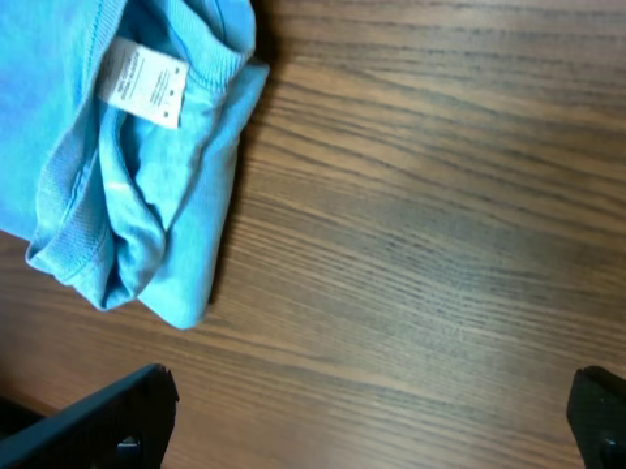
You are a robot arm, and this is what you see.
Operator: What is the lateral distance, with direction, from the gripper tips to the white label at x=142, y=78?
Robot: Left 0.093 m
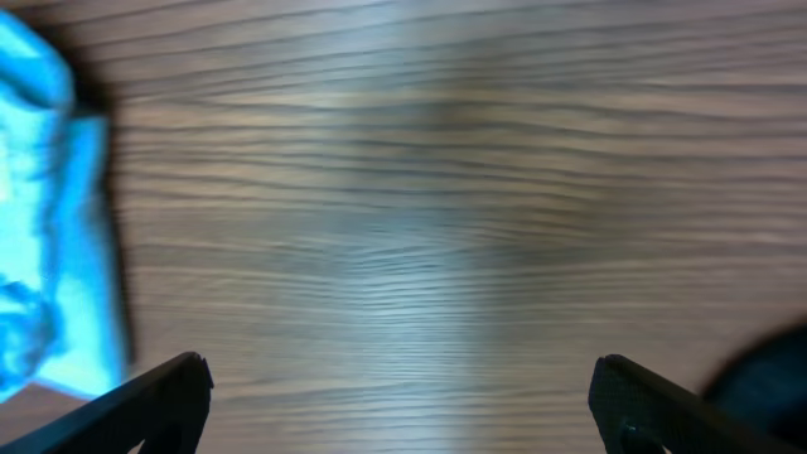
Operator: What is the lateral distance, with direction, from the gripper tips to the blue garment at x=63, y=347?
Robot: Left 0.171 m
